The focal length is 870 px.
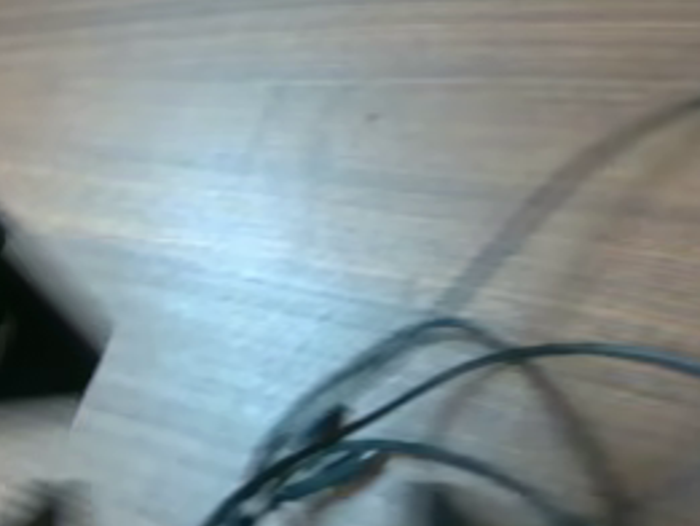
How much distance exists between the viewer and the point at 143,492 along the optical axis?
1.304 feet

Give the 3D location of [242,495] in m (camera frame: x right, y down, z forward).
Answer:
(-0.047, 0.099, 0.377)

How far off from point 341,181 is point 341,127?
29 mm

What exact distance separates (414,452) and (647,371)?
9.3 cm

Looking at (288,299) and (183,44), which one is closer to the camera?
(288,299)

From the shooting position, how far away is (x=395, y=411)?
0.363 meters

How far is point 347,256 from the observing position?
39.6cm

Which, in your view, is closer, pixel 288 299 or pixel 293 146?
pixel 288 299

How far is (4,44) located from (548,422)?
43.0 cm

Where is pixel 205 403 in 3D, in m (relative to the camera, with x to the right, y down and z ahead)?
(-0.067, 0.064, 0.400)

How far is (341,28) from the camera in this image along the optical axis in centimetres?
44.2

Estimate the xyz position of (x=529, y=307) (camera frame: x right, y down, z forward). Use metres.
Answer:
(0.070, 0.017, 0.356)

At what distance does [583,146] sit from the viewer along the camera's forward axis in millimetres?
369

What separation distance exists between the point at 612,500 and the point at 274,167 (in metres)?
0.213

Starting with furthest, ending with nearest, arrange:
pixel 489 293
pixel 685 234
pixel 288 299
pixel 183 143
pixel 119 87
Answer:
pixel 119 87
pixel 183 143
pixel 288 299
pixel 489 293
pixel 685 234

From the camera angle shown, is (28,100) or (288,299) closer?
(288,299)

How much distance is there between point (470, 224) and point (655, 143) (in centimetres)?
7.9

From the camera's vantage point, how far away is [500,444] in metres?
0.342

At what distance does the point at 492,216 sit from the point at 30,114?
0.306 m

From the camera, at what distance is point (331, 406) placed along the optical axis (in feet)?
1.231

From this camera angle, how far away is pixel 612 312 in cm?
34.3

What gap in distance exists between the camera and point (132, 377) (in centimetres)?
42.1

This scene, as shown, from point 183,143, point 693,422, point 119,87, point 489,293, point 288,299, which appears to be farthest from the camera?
point 119,87
